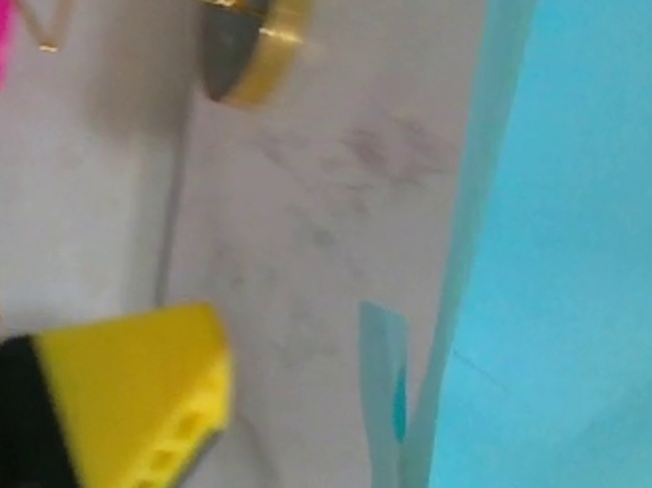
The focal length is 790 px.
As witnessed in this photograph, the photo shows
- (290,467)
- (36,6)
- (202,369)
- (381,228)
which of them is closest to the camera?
(202,369)

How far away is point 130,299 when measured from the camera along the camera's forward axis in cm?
71.3

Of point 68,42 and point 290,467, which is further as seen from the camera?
point 68,42

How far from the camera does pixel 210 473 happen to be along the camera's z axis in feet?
1.653

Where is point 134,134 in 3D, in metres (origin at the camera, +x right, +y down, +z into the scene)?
(-0.165, -0.095, 0.703)

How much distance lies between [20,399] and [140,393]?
0.041 meters

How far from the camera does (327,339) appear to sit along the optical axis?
0.383m

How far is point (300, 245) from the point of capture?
42.7 centimetres

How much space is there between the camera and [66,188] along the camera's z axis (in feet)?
2.239

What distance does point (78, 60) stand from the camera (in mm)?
680

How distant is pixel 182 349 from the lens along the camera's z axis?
204 mm

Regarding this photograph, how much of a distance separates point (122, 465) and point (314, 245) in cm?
21.9

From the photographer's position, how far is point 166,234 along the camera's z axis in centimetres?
67.1

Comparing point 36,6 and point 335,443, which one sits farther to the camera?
point 36,6

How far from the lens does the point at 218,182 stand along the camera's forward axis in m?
0.561

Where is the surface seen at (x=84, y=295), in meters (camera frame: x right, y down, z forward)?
(-0.205, 0.045, 0.695)

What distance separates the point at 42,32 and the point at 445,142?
467 millimetres

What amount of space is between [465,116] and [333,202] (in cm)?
10.9

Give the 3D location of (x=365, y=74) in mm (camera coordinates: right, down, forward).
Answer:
(20, -82, 384)

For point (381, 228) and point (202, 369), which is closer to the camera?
point (202, 369)

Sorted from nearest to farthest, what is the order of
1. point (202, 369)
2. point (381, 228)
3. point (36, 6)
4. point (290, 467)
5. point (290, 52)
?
point (202, 369) < point (381, 228) < point (290, 467) < point (290, 52) < point (36, 6)

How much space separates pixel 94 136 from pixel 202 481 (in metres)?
0.321

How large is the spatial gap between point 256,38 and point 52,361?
294 mm
